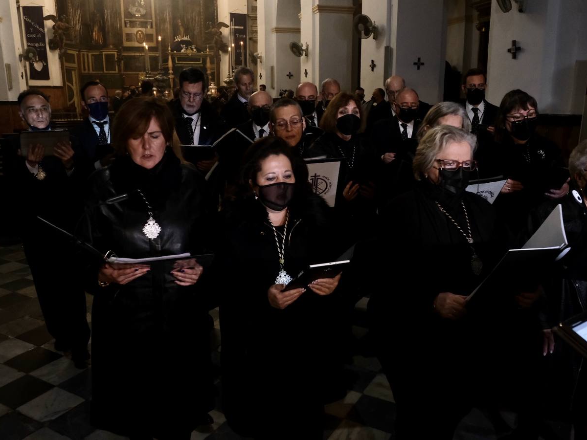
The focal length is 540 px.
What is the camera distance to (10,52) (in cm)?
1477

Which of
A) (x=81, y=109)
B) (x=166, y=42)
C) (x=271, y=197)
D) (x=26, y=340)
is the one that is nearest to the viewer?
(x=271, y=197)

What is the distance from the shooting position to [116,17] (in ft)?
87.4

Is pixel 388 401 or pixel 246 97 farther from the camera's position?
pixel 246 97

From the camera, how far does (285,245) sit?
8.70 feet

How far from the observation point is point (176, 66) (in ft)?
87.1

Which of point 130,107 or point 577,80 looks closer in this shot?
point 130,107

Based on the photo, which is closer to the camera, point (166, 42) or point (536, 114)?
point (536, 114)

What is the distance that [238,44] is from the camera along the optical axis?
25276mm

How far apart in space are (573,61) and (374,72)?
4.29 meters

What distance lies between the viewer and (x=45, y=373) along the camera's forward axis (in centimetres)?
411

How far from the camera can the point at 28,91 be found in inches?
165

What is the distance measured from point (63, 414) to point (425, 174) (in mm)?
2790

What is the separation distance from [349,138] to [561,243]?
264cm

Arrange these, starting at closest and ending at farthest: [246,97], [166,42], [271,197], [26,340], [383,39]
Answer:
[271,197] < [26,340] < [246,97] < [383,39] < [166,42]

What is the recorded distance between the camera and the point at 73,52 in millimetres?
24378

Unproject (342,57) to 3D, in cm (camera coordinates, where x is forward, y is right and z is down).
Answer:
(1368, 125, -416)

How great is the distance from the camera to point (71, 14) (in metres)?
24.8

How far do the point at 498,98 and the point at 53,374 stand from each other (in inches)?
273

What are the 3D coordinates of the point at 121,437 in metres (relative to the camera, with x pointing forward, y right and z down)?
(3.32, -1.06, 1.34)

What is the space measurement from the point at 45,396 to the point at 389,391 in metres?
2.41

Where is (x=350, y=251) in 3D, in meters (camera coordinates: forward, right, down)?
(2.41, 0.26, 0.14)

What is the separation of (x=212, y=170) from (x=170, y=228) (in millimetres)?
1490
